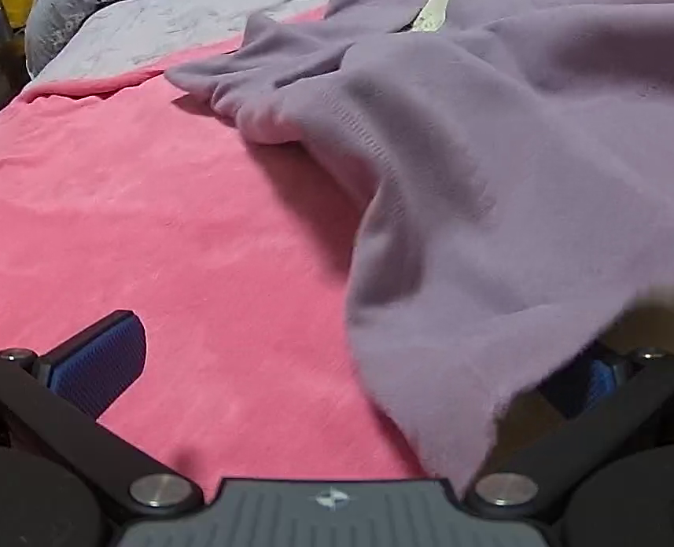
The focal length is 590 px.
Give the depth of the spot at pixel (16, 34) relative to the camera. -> about 181 centimetres
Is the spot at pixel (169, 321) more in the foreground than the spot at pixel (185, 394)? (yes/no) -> no
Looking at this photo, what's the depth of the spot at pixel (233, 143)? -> about 34 centimetres
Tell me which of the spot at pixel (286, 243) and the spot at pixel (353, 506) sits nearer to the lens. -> the spot at pixel (353, 506)
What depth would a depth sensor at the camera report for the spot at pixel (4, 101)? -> about 173 centimetres
